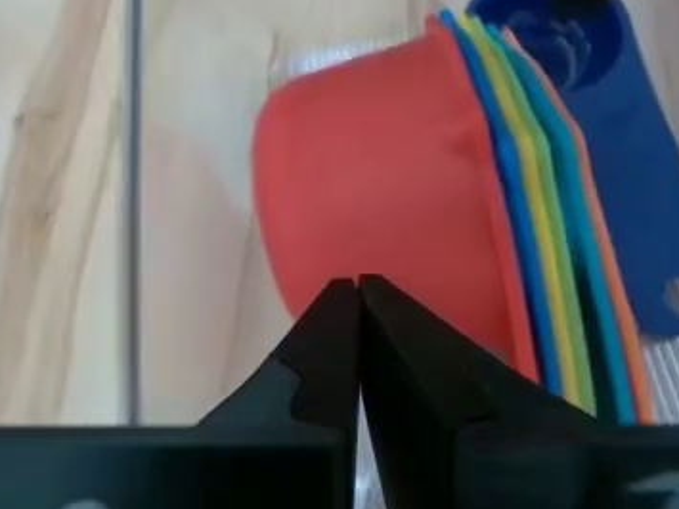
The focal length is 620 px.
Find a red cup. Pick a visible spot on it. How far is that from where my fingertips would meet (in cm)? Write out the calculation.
Where the fingertips would meet: pixel (354, 304), depth ≈ 11.0 cm
Red cup: pixel (377, 190), depth ≈ 12.6 cm
Forward = object depth - fingertip depth = 12.6 - 11.0 = 1.6 cm
Right of the fingertips ≈ 0.6 cm
Down from the fingertips ≈ -2.0 cm
Distance = √(forward² + right² + down²) = √(1.6² + 0.6² + (-2.0)²) = 2.6 cm
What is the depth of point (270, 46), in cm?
25.4
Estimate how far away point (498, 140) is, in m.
0.12
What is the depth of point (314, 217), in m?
0.13
